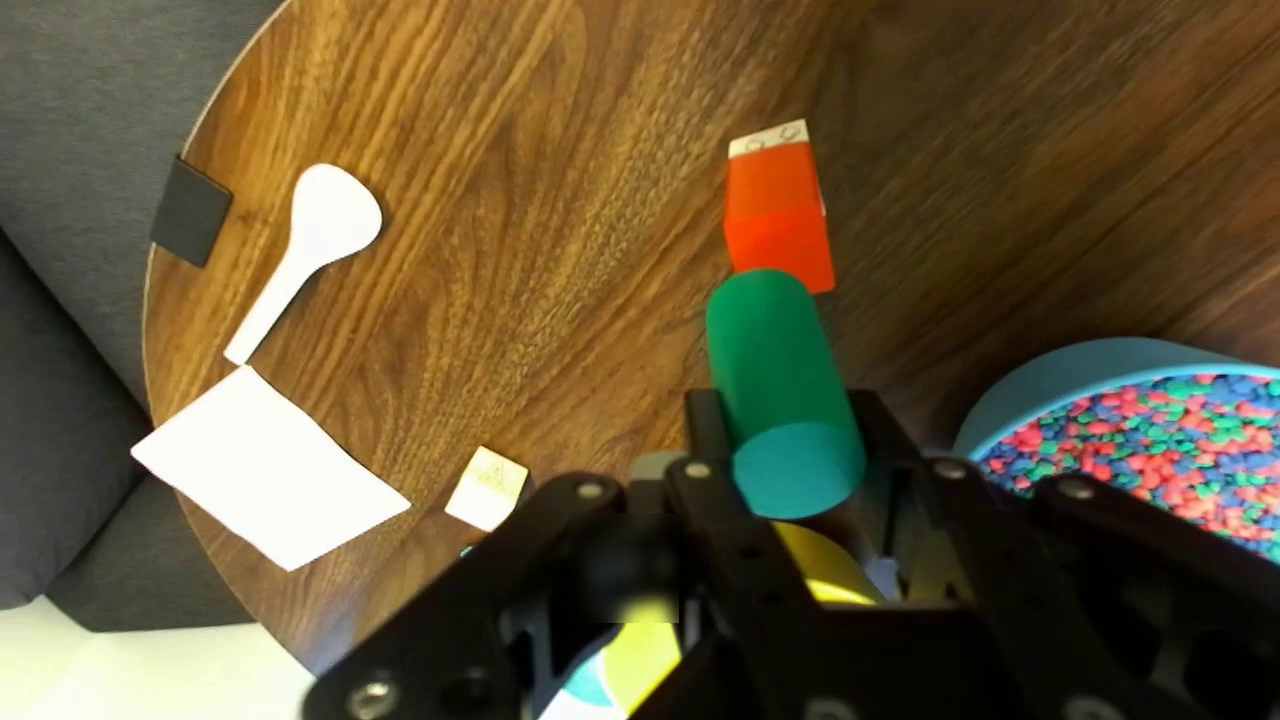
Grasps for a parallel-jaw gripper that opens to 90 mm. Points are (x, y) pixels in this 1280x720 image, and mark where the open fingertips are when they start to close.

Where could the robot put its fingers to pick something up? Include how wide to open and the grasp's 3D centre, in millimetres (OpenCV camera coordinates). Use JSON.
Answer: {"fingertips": [[445, 461], [537, 495]], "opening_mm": 54, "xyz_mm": [-86, 65, 411]}

